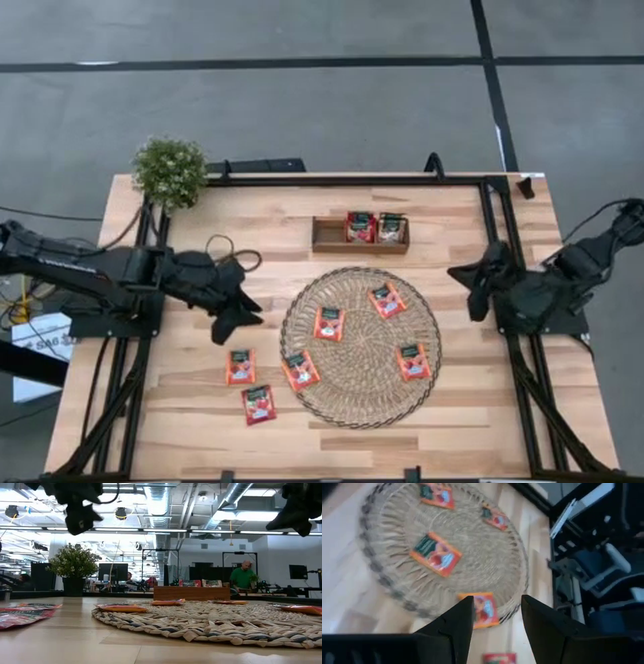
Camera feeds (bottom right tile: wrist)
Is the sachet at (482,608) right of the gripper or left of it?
left
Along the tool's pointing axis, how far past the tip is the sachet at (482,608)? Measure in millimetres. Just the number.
172
